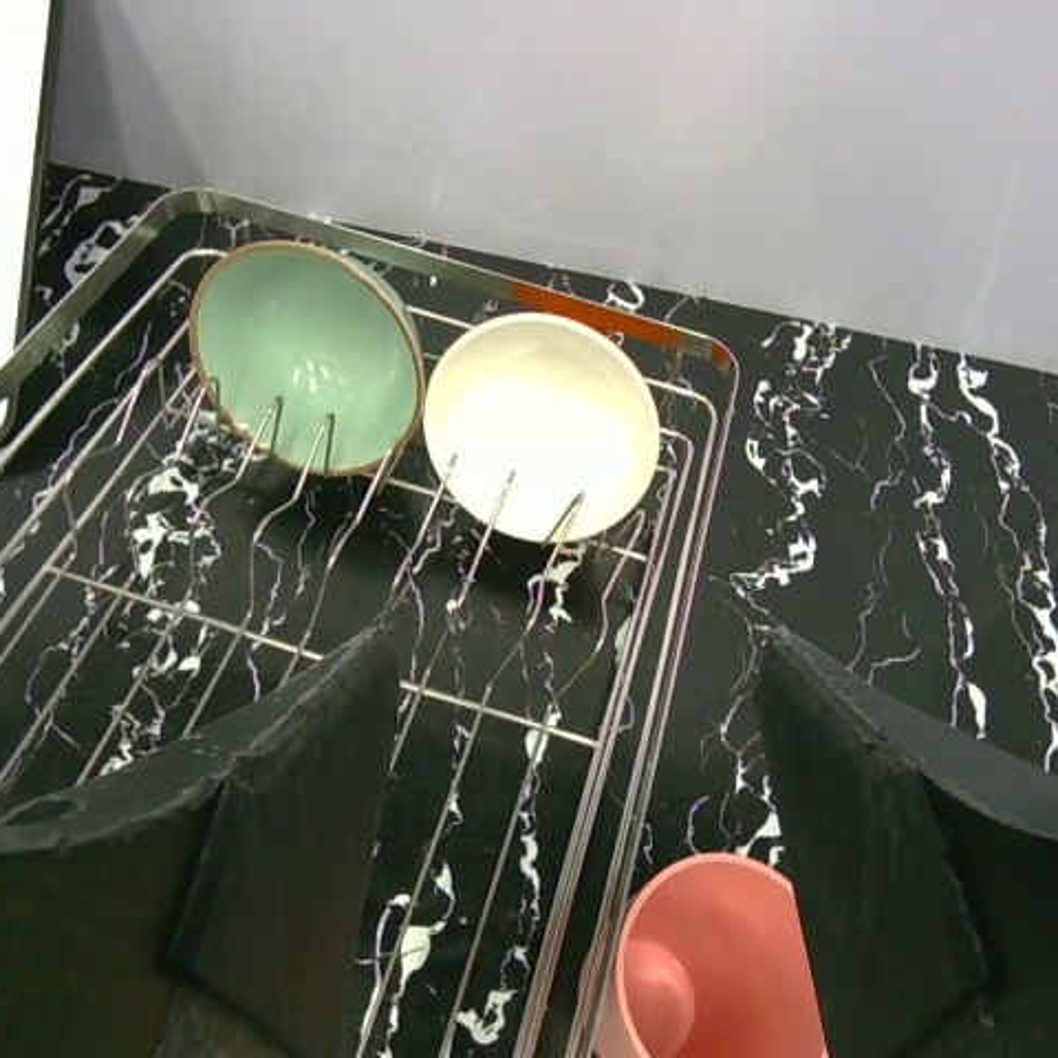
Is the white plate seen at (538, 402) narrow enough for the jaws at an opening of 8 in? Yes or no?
Yes

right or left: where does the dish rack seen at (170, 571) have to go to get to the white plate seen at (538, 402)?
Right

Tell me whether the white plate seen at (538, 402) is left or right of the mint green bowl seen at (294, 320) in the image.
Right

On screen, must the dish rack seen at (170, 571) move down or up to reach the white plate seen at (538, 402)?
Up

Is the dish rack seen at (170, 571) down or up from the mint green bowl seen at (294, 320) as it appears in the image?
Down

